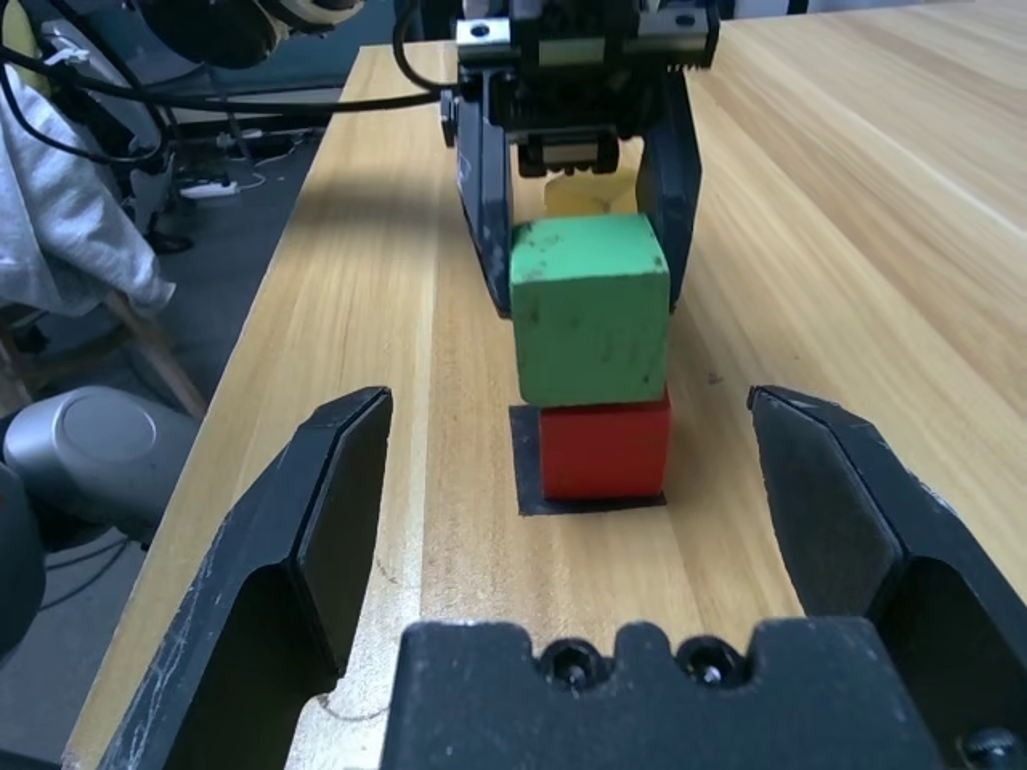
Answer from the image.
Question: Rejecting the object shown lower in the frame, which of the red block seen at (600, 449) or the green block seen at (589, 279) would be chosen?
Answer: the green block

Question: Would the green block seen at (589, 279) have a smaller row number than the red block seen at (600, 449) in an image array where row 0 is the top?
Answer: yes

